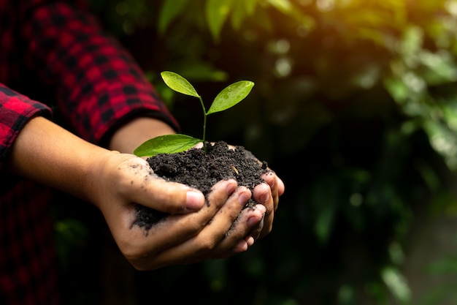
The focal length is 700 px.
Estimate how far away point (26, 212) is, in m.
0.664
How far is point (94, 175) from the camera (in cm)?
50.0
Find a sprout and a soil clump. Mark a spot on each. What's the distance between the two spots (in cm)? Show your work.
Sprout: at (215, 106), depth ≈ 52.1 cm
Soil clump: at (203, 172), depth ≈ 51.5 cm
Gap across the image ≈ 4.9 cm
Depth gap = 52.1 - 51.5 = 0.6 cm
Distance = √(gap across the image² + depth gap²) = √(4.9² + 0.6²) = 4.9 cm
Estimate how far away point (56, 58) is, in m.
0.668
